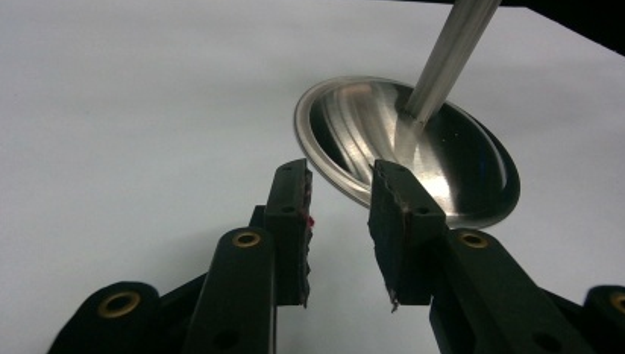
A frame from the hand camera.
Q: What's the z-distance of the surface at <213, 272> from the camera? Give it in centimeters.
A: 6.2
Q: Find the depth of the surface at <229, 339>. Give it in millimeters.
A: 50
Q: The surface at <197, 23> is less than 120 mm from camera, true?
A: no
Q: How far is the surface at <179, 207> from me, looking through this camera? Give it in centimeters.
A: 14.3
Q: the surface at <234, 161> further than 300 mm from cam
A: no
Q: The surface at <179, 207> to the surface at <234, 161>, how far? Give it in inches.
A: 1.5
